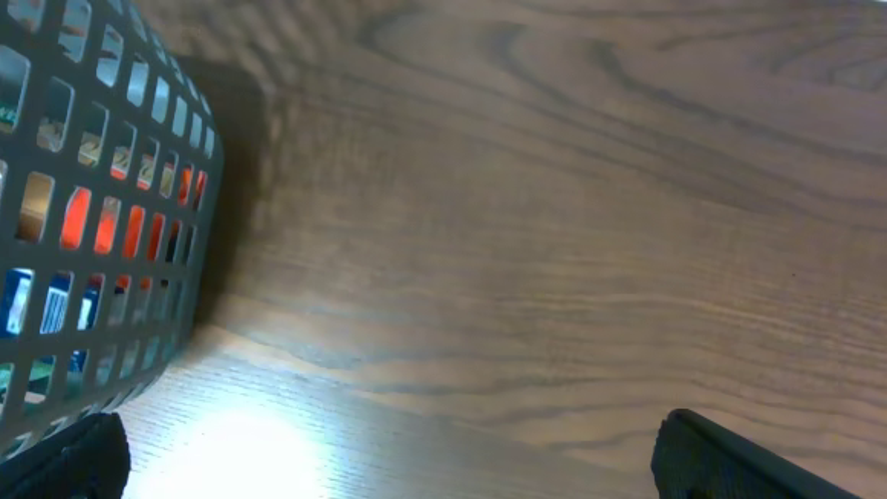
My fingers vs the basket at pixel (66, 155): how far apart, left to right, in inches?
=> left by 5.1 in
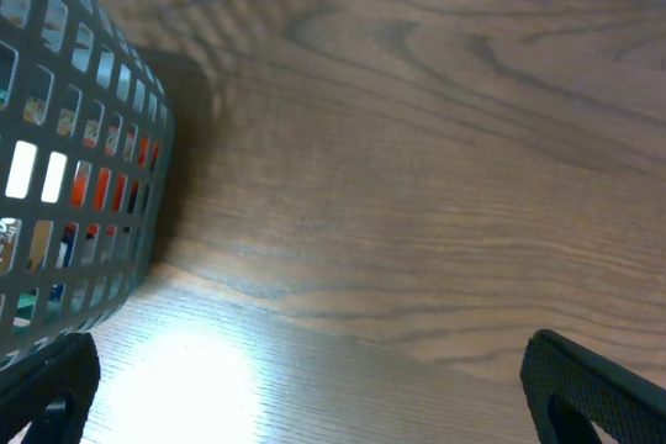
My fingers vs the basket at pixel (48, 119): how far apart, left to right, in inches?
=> left by 5.1 in
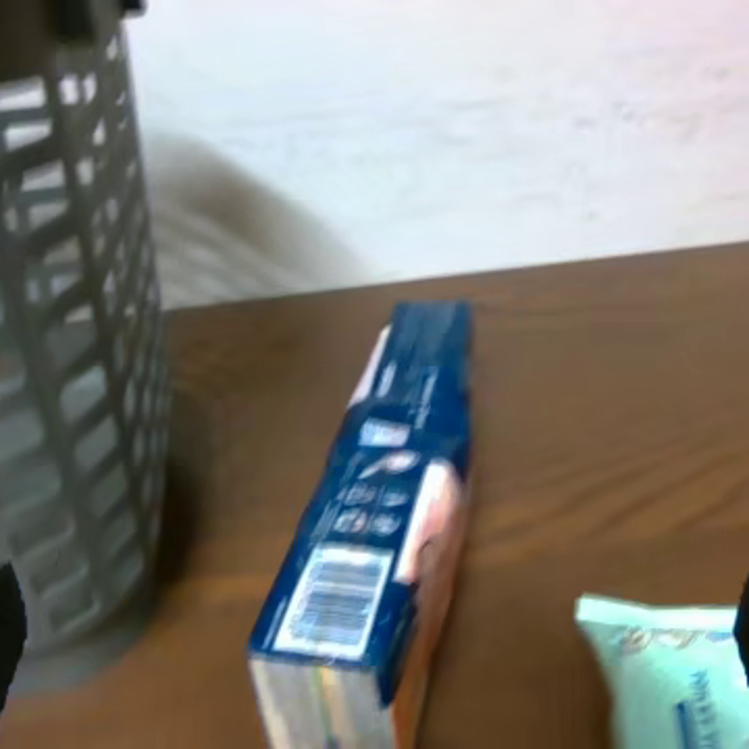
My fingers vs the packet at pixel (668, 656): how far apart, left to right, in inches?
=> right by 4.1 in
